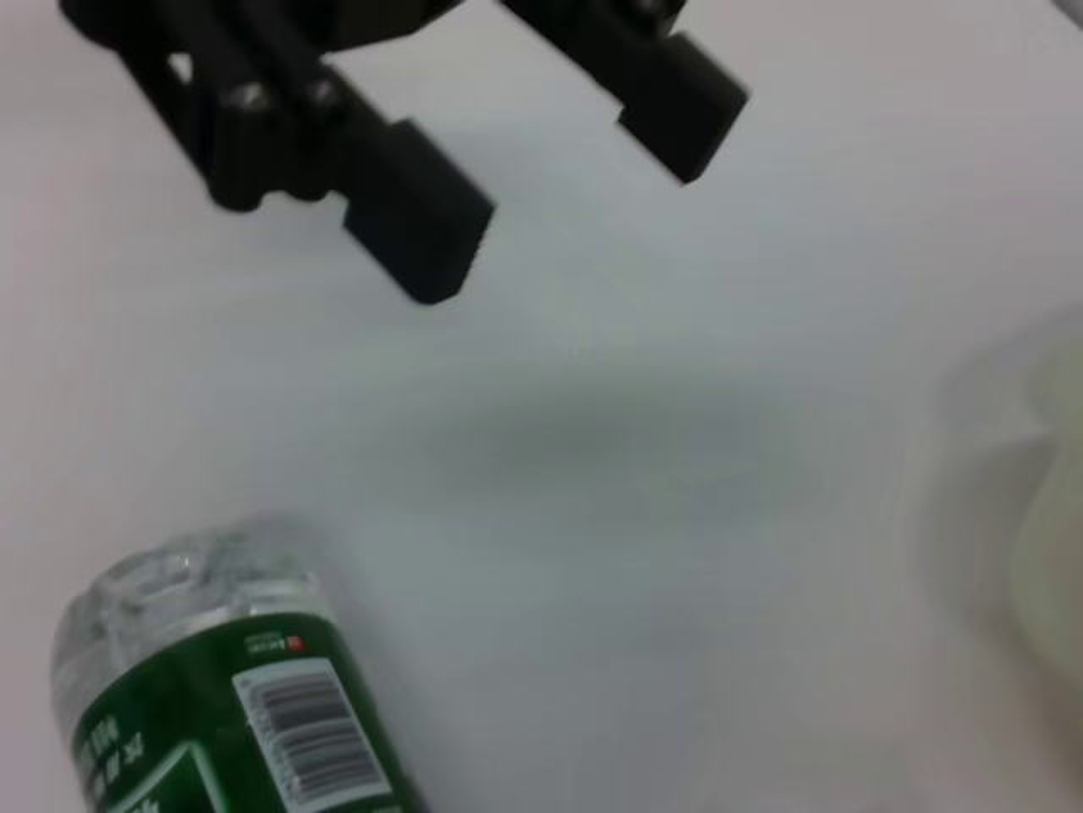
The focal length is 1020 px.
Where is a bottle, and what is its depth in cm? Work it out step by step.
Pixel: (212, 695)
Edge pixels: (53, 670), (357, 670)
Apparent size = 357 - 53 = 304 px
True size ~ 6.1 cm
Depth = focal length * true size / apparent size = 1020 * 6.1 / 304 = 20.5 cm
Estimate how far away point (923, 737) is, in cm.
25.1
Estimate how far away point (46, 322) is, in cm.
33.3
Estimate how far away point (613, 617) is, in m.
0.270
